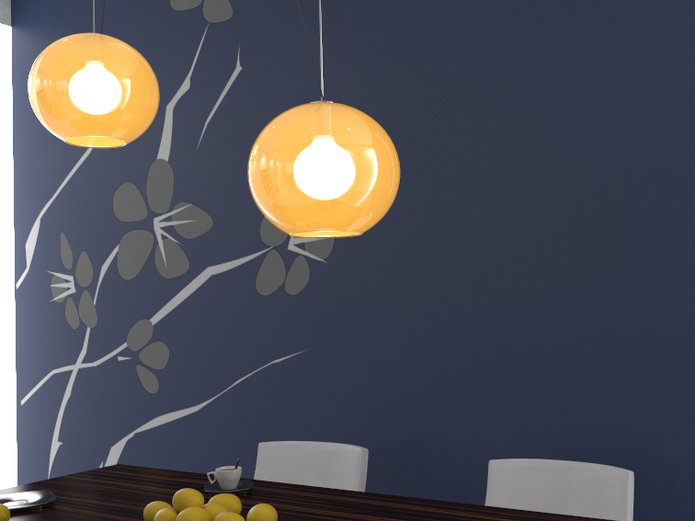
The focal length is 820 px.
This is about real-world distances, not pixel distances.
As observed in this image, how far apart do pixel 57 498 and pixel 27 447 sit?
9.01ft

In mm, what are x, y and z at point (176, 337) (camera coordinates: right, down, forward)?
(-909, 412, 4388)

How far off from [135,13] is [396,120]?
1887mm

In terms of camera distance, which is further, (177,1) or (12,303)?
(12,303)

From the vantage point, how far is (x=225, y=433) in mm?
4161

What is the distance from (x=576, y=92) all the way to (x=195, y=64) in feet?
6.95

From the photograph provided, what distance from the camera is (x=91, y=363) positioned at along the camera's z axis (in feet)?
15.7

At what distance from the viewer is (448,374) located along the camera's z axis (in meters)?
3.44

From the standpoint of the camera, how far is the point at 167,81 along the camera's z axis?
4488 millimetres

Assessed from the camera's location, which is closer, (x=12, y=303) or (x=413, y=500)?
(x=413, y=500)

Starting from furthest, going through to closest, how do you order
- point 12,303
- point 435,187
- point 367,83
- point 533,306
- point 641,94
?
point 12,303 > point 367,83 > point 435,187 > point 533,306 > point 641,94

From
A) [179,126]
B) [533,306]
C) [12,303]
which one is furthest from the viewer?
[12,303]

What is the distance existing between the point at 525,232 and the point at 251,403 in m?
1.66

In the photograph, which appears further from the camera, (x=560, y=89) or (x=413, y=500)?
(x=560, y=89)

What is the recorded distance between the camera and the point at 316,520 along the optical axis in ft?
7.18

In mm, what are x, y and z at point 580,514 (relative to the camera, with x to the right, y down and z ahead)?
(777, 847, 2662)

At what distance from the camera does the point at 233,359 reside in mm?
4149

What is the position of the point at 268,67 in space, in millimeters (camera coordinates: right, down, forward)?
(-385, -950, 4072)

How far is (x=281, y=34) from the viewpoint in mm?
4031

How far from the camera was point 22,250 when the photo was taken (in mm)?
5190

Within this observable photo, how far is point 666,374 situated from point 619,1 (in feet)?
4.65

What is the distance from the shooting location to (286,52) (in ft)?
13.2

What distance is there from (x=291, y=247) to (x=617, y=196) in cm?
159
